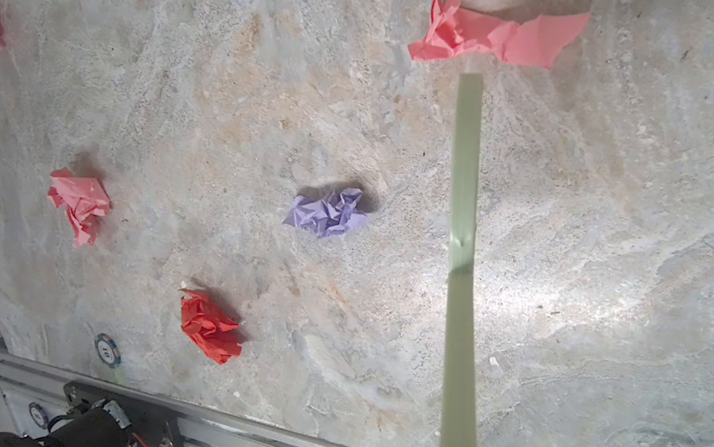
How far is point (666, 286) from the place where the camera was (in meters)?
0.213

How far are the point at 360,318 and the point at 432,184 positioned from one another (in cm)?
12.0

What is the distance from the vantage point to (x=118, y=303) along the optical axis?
52.8cm

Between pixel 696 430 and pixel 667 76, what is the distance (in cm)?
18.8

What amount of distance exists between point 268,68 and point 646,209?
261 millimetres

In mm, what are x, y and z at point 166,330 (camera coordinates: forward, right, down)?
(494, -186, 103)

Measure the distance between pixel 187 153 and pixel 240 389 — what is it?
0.690 ft

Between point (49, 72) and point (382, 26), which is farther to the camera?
point (49, 72)

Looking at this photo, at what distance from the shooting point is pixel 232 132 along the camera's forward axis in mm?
368

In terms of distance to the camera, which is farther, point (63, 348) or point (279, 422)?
point (63, 348)

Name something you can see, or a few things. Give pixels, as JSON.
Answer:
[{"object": "pale green brush", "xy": [463, 226]}]

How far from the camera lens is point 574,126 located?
22.3 centimetres

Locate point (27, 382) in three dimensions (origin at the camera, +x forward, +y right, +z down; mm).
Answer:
(717, -449, 210)

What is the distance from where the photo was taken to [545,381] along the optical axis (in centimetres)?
26.7

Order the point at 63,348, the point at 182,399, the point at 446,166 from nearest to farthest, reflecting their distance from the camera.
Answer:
the point at 446,166, the point at 182,399, the point at 63,348

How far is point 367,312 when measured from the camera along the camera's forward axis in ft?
1.111

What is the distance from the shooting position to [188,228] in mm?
431

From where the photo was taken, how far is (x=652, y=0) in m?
0.190
